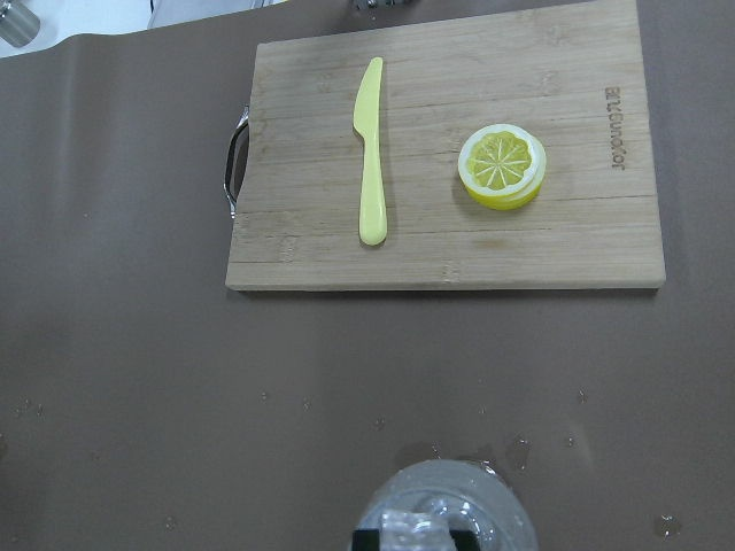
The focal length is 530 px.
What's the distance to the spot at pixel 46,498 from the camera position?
442 millimeters
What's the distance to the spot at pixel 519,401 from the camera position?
375 millimeters
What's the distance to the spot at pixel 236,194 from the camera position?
482 millimeters
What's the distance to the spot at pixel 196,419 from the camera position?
430 millimeters
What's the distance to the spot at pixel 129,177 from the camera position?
519 millimeters
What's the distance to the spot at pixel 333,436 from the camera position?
399 millimeters
